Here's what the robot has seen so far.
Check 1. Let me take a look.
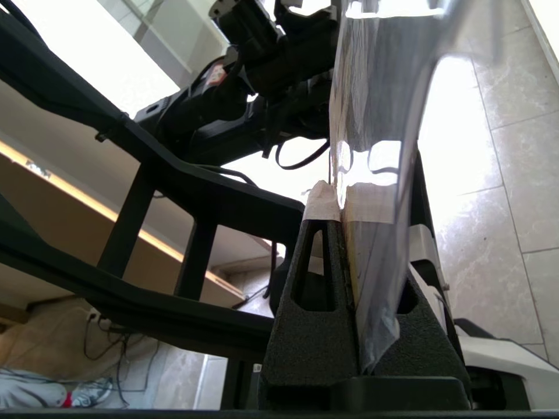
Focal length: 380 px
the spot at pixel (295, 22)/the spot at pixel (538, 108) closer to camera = The spot at pixel (295, 22)
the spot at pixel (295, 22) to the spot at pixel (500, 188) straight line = 1.36 m
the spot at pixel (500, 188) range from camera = 1.43 m
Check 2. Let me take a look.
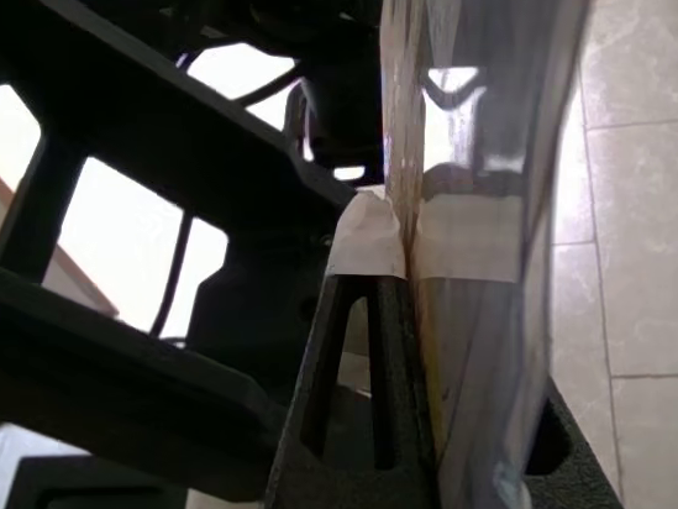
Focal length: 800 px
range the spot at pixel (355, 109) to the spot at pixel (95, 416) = 0.39 m
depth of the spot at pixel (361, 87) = 0.52 m
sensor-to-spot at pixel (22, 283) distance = 0.15 m
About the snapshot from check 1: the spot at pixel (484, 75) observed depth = 1.83 m
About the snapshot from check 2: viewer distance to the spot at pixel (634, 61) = 1.91 m
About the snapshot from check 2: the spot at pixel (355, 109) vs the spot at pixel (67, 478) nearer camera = The spot at pixel (67, 478)
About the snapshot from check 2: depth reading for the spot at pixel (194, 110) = 0.20 m
